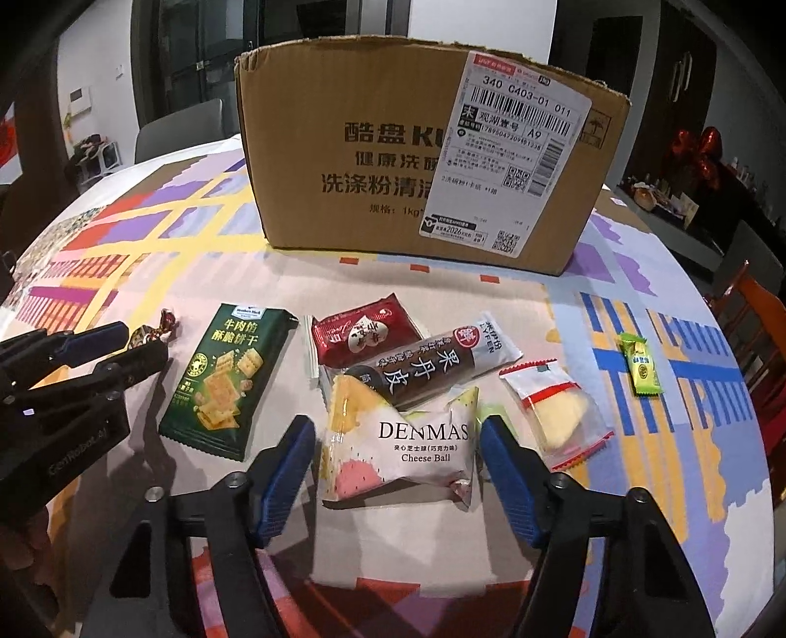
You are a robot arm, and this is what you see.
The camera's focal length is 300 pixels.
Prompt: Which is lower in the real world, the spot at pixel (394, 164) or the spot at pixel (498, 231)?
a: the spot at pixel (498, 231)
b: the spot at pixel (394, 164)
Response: a

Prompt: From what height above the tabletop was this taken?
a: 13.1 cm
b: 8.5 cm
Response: a

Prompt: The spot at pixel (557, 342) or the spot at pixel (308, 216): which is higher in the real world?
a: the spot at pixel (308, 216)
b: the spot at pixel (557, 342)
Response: a

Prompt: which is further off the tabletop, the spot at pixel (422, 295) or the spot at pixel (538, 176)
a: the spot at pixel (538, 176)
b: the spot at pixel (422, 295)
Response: a

